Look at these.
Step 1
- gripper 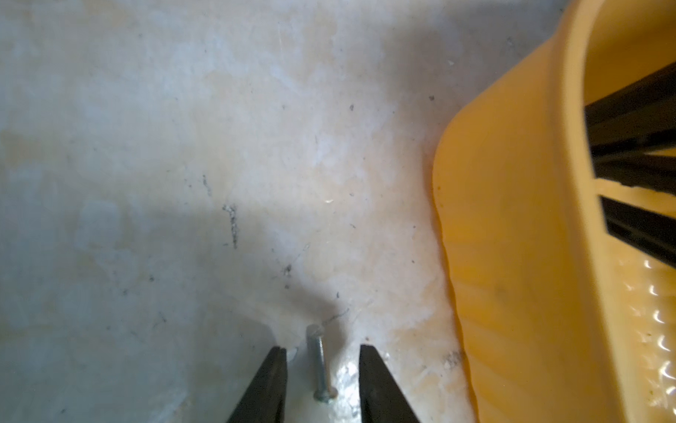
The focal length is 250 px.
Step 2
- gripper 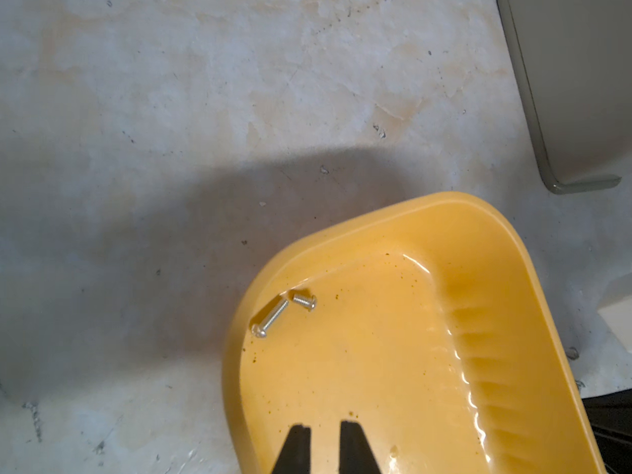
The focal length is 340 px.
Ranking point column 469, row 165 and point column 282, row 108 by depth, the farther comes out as point column 469, row 165.
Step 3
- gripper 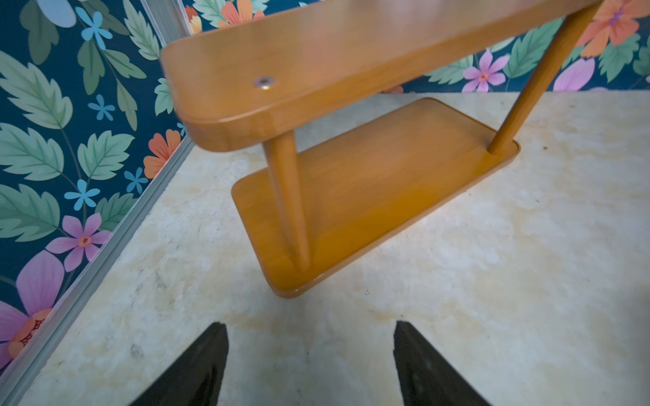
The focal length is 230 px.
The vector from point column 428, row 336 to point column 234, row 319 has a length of 5.6 inches.
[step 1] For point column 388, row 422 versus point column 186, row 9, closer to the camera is point column 388, row 422.
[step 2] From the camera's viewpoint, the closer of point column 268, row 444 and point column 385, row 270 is point column 268, row 444.
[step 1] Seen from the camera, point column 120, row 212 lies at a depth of 3.5 inches.
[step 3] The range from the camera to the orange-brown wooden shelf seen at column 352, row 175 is 9.9 inches.
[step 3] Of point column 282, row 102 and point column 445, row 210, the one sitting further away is point column 445, row 210.
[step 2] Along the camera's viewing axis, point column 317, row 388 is 7.3 inches out.
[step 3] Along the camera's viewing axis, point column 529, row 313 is 6.3 inches out.
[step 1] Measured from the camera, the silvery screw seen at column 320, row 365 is 3.9 inches away.
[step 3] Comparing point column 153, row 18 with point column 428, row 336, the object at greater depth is point column 153, row 18.
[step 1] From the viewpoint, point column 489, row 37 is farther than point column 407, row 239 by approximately 1.1 inches.
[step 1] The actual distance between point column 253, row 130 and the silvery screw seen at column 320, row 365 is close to 3.7 inches.
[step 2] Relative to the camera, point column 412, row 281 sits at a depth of 8.6 inches.
